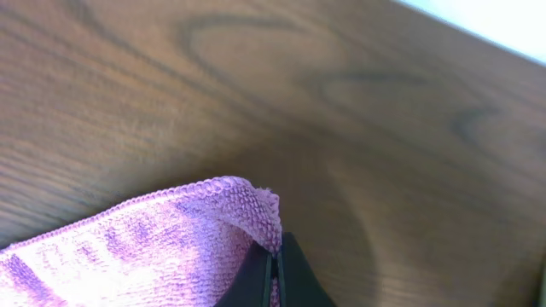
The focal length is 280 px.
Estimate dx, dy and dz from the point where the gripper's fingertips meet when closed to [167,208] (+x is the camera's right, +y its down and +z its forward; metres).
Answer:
(-0.057, -0.004, 0.058)

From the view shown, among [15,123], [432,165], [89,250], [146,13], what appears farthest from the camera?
[432,165]

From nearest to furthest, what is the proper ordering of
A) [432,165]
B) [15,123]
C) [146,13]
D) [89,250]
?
[89,250] < [15,123] < [146,13] < [432,165]

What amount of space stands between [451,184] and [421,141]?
1.71 inches

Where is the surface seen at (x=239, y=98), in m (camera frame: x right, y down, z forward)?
(-0.023, -0.040, 0.208)

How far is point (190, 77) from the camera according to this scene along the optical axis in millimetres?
204

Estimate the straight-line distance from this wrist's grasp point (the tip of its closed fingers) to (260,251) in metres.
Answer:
0.019

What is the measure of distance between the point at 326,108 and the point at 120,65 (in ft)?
0.510

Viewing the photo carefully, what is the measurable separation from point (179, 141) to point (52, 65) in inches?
4.00

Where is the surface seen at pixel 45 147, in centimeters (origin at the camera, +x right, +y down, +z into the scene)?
(-14.9, -0.3, 18.1)

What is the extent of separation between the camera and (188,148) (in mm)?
196

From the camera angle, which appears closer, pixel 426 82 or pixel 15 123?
pixel 15 123

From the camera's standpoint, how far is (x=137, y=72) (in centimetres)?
19.8

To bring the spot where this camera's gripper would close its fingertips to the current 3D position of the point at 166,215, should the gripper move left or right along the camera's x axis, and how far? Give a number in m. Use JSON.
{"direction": "left", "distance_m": 0.057}

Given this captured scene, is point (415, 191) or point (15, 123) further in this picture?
point (415, 191)

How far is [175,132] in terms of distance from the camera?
0.644 feet

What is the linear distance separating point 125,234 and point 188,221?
3.9cm

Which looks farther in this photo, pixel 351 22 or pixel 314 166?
pixel 351 22

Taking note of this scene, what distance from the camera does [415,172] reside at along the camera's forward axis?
22.3 cm

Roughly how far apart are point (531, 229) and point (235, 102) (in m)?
0.269

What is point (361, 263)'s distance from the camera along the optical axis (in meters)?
0.205

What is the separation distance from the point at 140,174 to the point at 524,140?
1.059 feet

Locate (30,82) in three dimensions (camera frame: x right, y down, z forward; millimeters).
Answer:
(-163, -47, 186)

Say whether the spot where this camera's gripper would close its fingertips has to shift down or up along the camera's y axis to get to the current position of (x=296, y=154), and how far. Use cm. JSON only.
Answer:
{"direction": "up", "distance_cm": 3.3}

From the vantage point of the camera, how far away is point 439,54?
24.5 cm

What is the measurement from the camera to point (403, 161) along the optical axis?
0.732 ft

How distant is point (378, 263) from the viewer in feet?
0.678
